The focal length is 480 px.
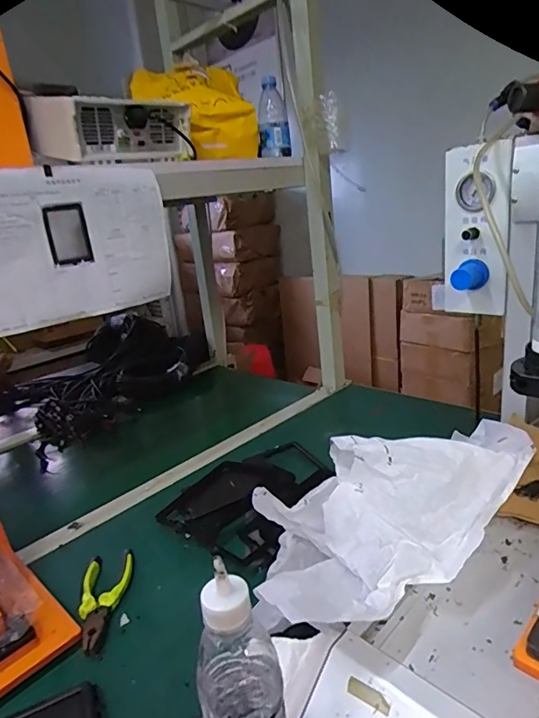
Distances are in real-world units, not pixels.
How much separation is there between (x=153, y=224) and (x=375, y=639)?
0.641 m

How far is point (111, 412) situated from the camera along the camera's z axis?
3.936 feet

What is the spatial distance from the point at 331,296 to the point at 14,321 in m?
0.644

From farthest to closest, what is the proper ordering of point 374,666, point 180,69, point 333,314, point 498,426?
1. point 333,314
2. point 180,69
3. point 498,426
4. point 374,666

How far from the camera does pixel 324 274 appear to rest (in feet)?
3.455

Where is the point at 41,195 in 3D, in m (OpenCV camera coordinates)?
(-0.306, -0.219, 0.638)

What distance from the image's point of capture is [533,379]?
0.433 meters

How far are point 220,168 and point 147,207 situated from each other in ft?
0.581

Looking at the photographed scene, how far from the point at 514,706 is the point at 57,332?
2700mm

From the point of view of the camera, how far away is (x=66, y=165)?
0.647 m

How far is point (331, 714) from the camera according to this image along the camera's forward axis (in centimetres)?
32.4

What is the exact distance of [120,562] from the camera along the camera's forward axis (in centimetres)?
63.9

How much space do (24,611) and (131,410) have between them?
0.749 m

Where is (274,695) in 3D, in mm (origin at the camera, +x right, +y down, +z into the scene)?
(4, 238, 336)

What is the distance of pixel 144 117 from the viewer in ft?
2.466

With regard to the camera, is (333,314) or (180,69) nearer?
(180,69)

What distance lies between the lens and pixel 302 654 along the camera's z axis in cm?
45.4

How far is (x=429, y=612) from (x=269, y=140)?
0.874m

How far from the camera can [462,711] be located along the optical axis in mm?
295

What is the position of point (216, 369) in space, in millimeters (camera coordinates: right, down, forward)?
(-164, 33, 1479)

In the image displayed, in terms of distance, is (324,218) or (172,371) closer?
(324,218)

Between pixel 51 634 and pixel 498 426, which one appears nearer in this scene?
pixel 51 634

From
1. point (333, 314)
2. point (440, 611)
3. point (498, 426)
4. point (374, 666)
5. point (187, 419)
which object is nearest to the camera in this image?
point (374, 666)
